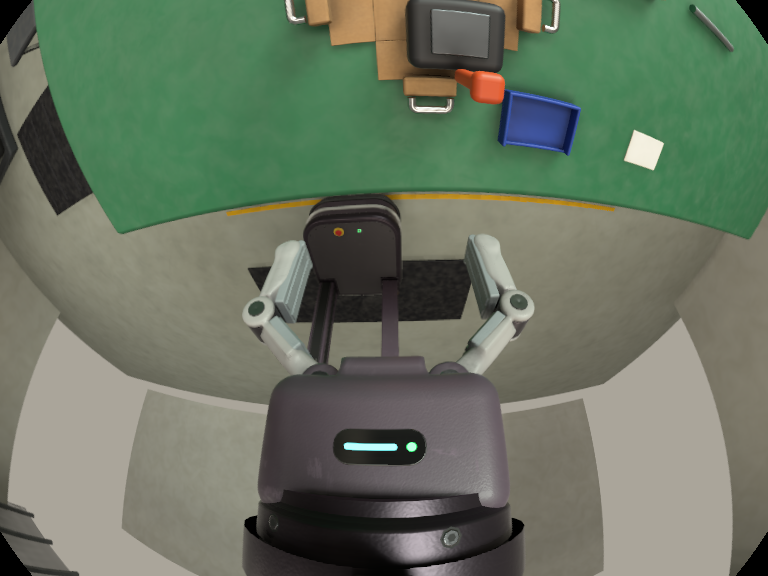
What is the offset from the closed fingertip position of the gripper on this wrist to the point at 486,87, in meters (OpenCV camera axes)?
(0.084, -0.149, 0.055)

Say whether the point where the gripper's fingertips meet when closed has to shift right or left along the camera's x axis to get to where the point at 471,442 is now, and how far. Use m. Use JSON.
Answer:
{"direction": "right", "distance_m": 0.017}

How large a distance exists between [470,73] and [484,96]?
5.3 centimetres

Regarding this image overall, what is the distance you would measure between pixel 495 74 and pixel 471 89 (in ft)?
0.09

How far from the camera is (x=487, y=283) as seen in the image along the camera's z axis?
0.09 metres

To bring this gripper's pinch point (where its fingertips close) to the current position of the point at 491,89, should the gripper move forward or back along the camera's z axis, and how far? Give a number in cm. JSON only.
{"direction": "forward", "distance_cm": 5.6}

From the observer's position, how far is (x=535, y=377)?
353.2 centimetres

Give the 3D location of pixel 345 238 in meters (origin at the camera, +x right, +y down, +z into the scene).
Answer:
(-0.183, -0.235, 1.279)

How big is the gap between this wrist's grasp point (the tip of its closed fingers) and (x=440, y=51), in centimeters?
28.1

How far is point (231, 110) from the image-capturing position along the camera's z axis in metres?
0.33

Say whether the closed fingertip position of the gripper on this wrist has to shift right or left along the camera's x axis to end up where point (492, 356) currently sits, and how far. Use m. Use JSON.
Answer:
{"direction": "right", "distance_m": 0.033}

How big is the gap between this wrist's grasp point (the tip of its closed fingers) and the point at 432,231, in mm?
1517

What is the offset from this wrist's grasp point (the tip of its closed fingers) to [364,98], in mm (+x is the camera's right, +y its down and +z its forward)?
(-29, -257, 212)

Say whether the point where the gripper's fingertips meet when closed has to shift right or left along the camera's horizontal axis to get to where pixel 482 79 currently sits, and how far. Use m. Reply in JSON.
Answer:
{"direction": "right", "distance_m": 0.080}

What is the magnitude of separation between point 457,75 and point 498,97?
0.09 metres

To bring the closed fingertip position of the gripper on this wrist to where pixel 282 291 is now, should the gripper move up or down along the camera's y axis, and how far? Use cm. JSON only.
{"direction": "down", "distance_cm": 1.9}

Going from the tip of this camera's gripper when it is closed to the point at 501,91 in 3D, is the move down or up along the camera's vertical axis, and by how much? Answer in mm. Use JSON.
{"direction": "up", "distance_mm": 149}

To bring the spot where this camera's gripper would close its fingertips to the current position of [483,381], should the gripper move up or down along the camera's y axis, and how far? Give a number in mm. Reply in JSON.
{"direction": "down", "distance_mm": 39}

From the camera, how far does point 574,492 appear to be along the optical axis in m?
3.71

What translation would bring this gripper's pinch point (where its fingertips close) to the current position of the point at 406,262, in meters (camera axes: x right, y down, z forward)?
(0.143, -0.146, 1.628)
